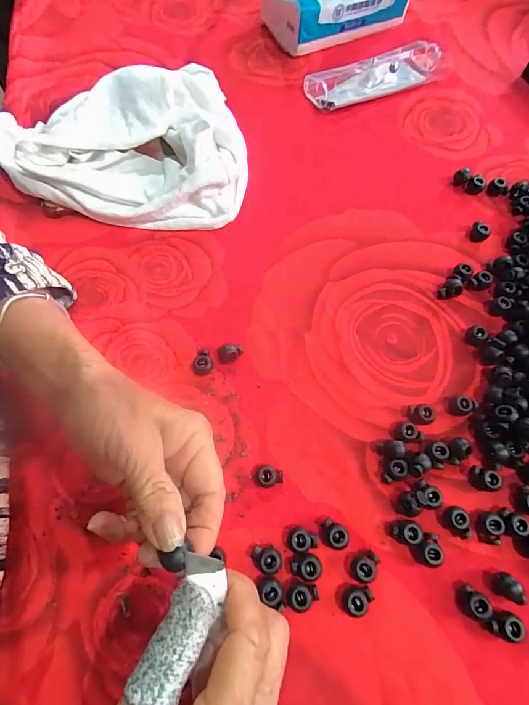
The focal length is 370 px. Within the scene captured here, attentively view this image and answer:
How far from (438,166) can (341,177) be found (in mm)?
104

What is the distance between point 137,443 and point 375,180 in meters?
0.33

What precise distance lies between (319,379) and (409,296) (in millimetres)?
111

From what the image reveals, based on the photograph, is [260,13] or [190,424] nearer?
[190,424]

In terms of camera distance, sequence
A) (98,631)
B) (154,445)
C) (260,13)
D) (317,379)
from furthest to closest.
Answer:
(260,13), (317,379), (98,631), (154,445)

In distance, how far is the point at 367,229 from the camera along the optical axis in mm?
344

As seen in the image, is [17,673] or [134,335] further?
[134,335]

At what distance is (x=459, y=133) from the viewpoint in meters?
0.39

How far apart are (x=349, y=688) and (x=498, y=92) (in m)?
0.57

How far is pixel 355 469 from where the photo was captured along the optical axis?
264mm

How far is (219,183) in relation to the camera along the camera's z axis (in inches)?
12.61

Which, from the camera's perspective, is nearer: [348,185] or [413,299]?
[413,299]

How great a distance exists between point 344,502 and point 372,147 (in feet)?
1.12

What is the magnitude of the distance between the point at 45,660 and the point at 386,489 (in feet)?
0.75

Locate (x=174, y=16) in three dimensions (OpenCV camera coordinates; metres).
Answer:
(-0.114, -0.423, 0.462)

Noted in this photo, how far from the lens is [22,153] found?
30.5 cm

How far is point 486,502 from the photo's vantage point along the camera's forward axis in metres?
0.25

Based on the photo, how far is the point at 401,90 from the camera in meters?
0.41

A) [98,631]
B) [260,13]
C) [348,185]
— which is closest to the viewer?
[98,631]

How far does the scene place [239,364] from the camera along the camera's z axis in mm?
295

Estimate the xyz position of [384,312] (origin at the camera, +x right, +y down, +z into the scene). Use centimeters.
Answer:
(10.2, -3.4, 31.1)

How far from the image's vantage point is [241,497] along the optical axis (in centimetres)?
25.5

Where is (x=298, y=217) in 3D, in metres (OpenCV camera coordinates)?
(0.032, -0.126, 0.345)
